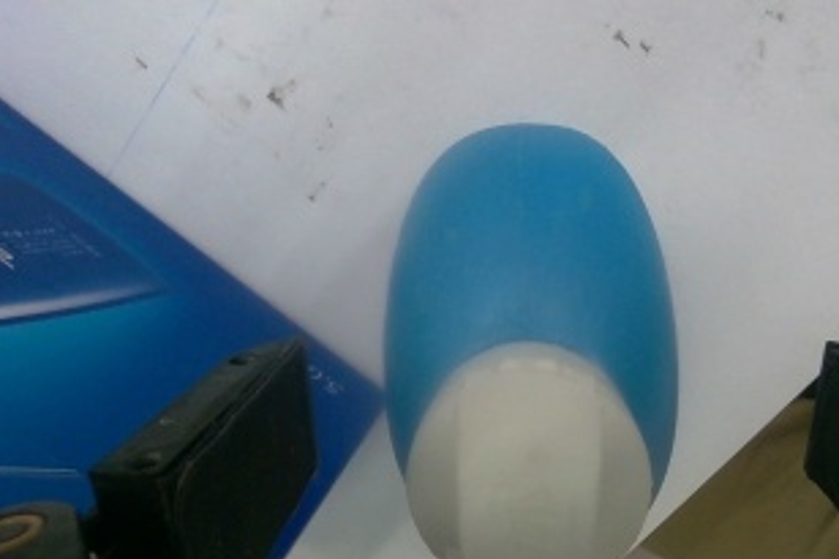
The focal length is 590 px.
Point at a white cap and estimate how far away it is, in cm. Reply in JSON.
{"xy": [527, 478], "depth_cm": 6.6}
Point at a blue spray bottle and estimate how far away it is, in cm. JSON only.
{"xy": [532, 350], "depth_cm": 7.9}
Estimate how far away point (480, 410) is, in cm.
7.1
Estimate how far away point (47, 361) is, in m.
0.154
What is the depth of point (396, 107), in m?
0.236
